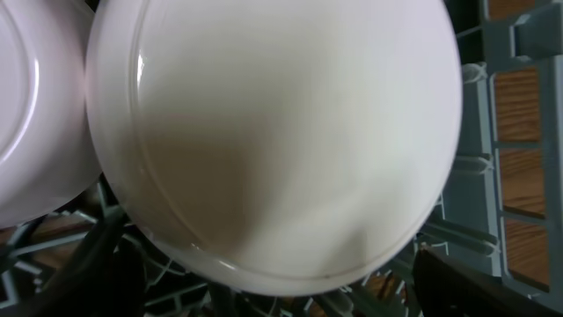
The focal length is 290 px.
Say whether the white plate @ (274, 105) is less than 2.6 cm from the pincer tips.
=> no
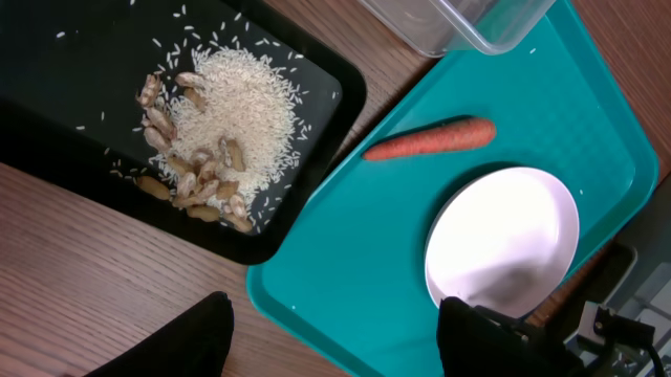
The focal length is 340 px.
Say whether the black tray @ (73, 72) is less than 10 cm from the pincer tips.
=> no
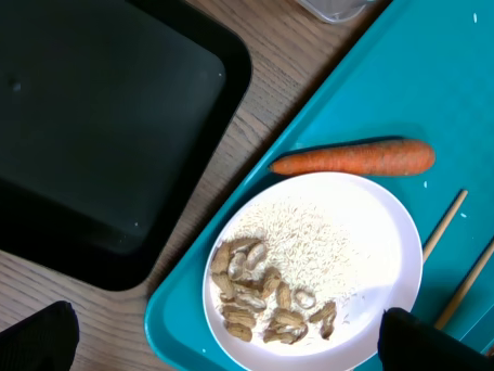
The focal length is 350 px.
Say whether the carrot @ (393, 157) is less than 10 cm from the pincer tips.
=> no
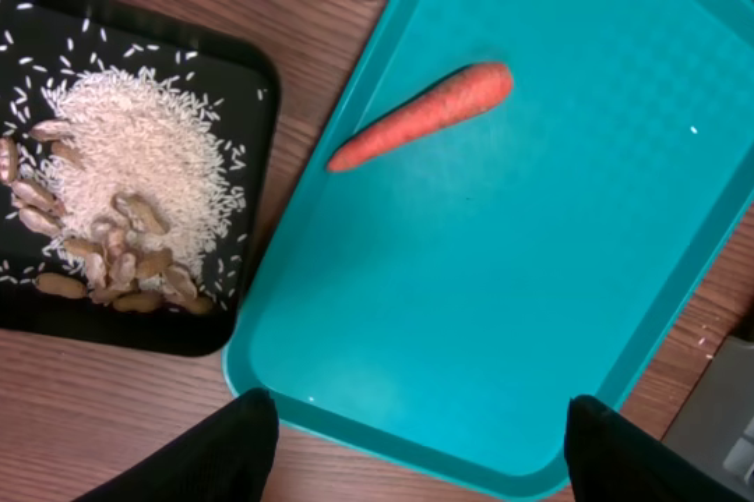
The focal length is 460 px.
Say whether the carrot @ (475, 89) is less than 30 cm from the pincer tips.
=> yes
